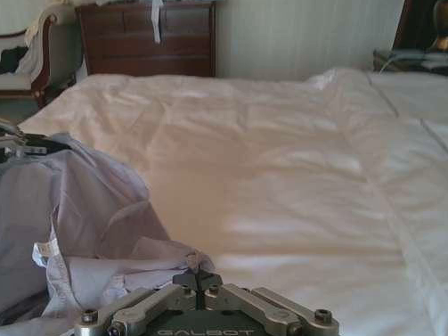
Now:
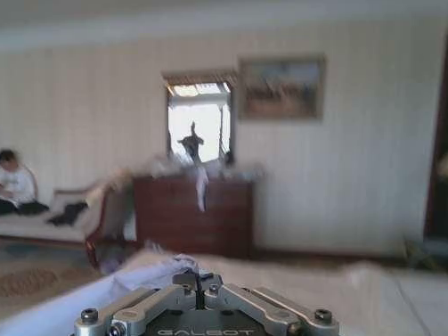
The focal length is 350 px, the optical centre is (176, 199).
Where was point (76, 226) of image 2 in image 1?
[18, 73]
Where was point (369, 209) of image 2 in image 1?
[338, 31]
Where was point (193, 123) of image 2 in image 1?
out of view
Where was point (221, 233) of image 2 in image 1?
[181, 66]
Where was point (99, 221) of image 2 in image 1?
[43, 62]
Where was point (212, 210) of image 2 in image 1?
[170, 41]
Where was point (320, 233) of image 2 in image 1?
[286, 62]
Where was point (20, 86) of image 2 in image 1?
out of view
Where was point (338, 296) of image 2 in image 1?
[303, 93]
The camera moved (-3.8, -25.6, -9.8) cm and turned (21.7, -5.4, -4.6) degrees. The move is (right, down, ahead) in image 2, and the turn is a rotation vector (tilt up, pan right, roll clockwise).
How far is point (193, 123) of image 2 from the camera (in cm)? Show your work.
Match in image 1: out of view, so can't triangulate
Depth by eye ≈ 364.0 cm
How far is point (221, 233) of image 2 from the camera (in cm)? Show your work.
Match in image 1: (181, 66)
Lens distortion: small
Corrected for the turn = (181, 66) rotated by (-21.7, 5.4, 4.6) degrees = (218, 206)
Parallax in y = 206 - 233 = -27 px
Pixels from centre = 206 - 199 = 7 px
Depth = (focal length * move down - pixels from centre * move ahead) / parallax = (350 * (-25.6) - 7 * (-9.8)) / (-27) = (-8960 - (-68.6)) / (-27) = -8891.4 / (-27) = 329.3 cm
